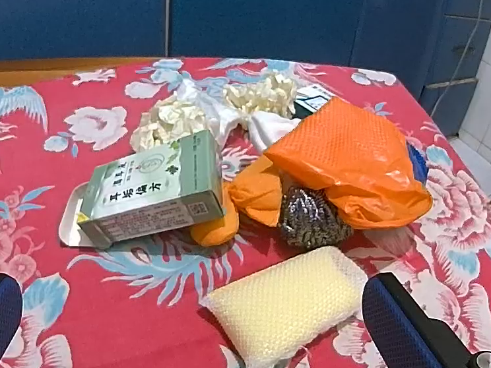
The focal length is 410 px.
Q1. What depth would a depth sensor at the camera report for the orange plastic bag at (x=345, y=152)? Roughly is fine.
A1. Roughly 25 centimeters from the viewpoint.

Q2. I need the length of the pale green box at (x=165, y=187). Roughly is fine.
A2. About 9 centimeters, I think.

